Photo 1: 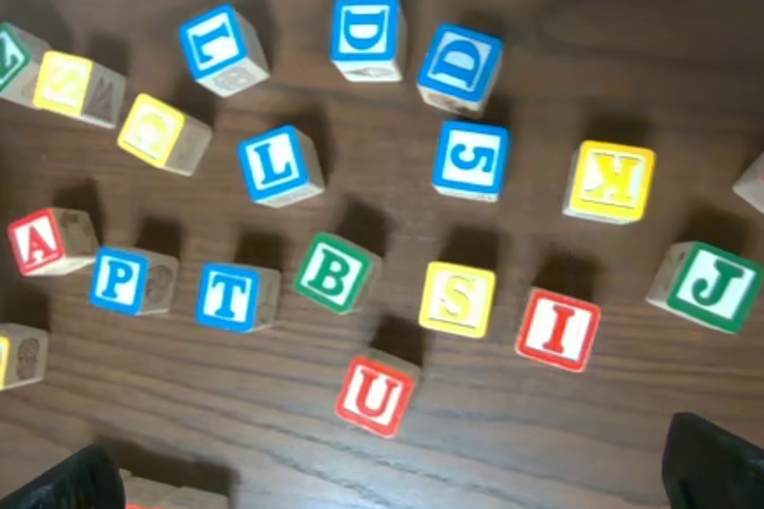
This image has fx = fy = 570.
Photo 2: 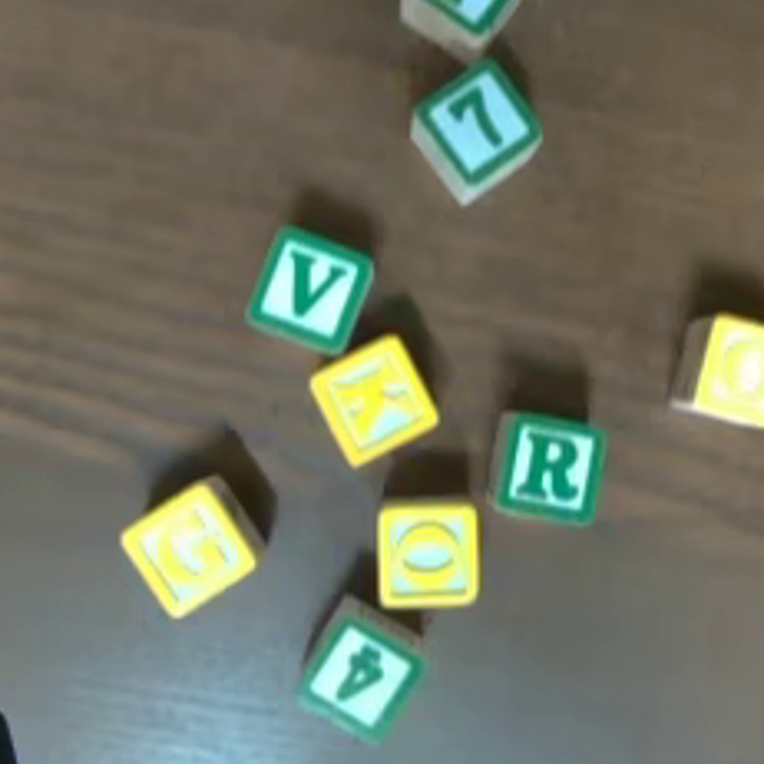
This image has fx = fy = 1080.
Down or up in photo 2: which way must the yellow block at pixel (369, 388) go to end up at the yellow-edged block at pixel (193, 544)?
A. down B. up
A.
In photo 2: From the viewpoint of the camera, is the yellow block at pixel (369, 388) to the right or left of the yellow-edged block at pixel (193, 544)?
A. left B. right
B.
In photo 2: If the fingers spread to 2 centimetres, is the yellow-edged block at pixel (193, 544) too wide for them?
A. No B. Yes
B.
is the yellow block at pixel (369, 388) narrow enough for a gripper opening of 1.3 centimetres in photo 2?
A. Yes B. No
B.
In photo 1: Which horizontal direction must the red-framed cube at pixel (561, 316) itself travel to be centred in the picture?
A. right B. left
B.
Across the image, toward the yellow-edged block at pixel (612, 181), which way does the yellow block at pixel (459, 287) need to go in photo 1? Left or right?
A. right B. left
A.
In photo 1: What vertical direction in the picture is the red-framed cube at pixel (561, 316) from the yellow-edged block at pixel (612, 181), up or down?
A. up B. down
B.
